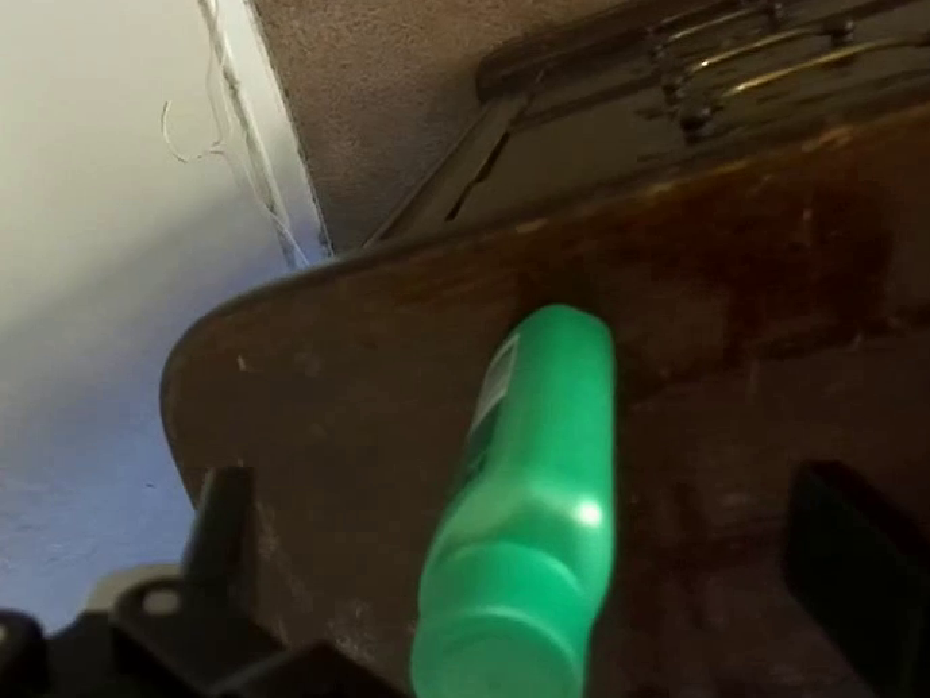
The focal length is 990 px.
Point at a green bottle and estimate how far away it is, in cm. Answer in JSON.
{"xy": [517, 563], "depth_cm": 12.9}
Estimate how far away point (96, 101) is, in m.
0.710
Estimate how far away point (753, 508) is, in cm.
21.0
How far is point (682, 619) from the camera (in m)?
0.222
